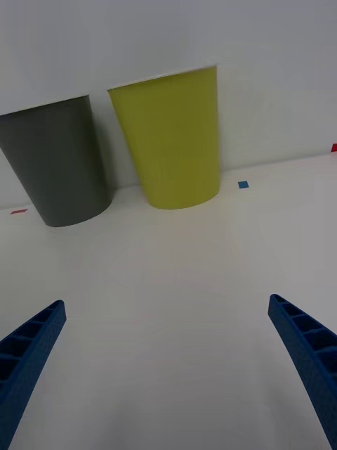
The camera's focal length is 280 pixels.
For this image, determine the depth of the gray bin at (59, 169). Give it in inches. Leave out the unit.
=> 20.0
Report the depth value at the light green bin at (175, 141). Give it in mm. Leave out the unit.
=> 459
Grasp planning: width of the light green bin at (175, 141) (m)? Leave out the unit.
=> 0.166
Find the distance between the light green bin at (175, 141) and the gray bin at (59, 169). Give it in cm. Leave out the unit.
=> 22.3
